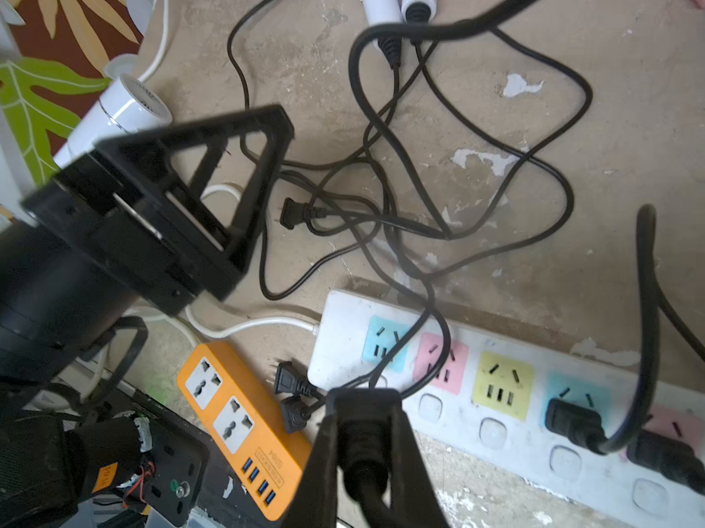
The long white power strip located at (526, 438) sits 19.2 cm from the camera.
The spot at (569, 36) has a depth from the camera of 25.1 cm.
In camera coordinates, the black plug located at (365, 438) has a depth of 8.0 cm.
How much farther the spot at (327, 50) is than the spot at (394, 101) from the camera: 5.7 cm.
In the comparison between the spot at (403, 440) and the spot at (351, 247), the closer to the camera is the spot at (403, 440).
